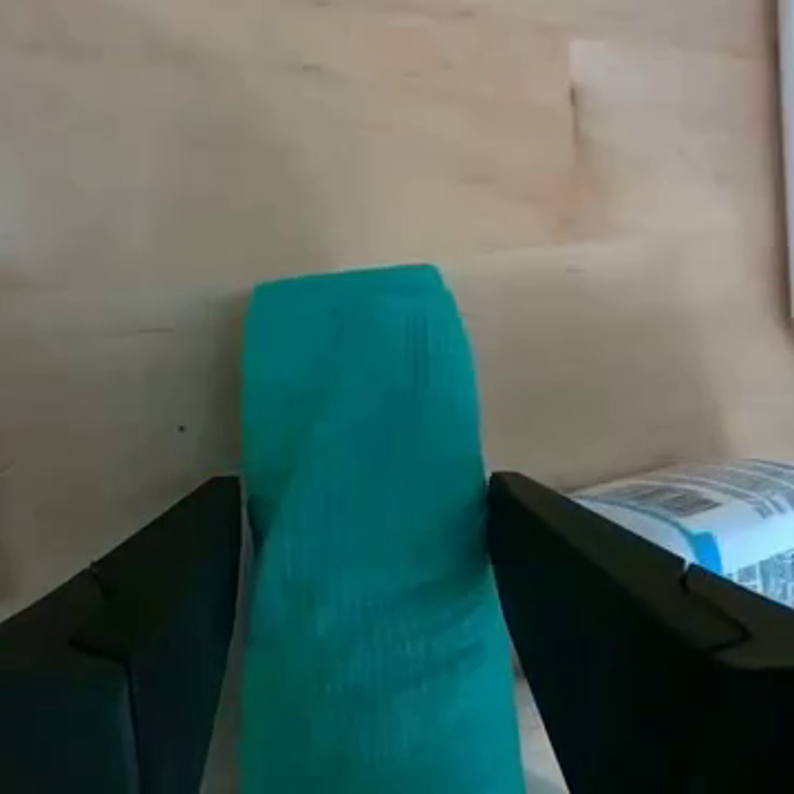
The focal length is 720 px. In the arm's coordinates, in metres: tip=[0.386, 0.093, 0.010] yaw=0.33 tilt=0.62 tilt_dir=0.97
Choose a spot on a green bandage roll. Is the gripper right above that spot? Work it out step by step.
Green bandage roll: pixel (367, 508)
Where the gripper would land: (377, 518)
Offset right in the picture ~ -0.007 m
Offset up in the picture ~ 0.002 m
Picture right, in the arm's axes = (cos(yaw), sin(yaw)) = (cos(0.33), sin(0.33)) = (0.946, 0.324)
Picture up, in the arm's axes = (-sin(yaw), cos(yaw)) = (-0.324, 0.946)
Move = offset right * picture right + offset up * picture up = -0.007 * (0.946, 0.324) + 0.002 * (-0.324, 0.946) = (-0.007, 0.000) m
Target = tip + move = (0.386, 0.093) + (-0.007, 0.000) = (0.379, 0.093) m
Distance to move = sqrt((-0.007)**2 + 0.000**2) = 0.007 m
Lined up (within 0.02 m)? 0.007 < 0.02, so yes
